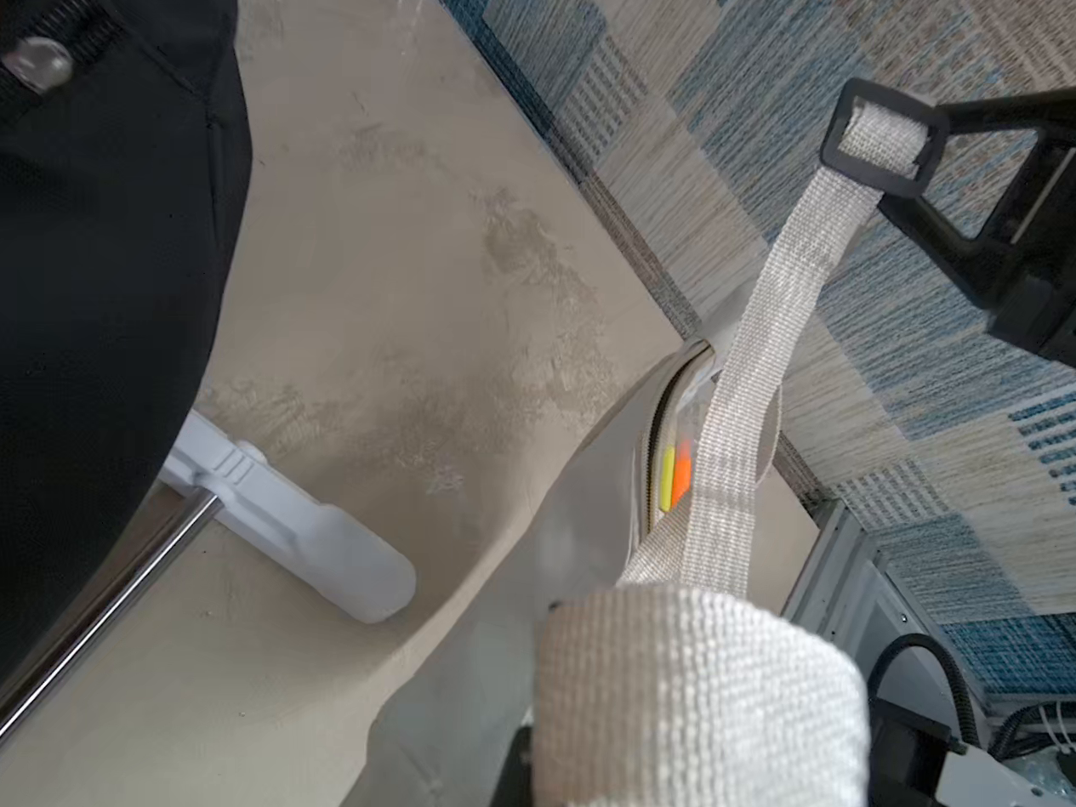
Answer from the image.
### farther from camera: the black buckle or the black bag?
The black buckle

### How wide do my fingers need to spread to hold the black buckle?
Approximately 41 millimeters

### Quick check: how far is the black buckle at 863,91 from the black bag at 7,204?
Approximately 267 millimeters

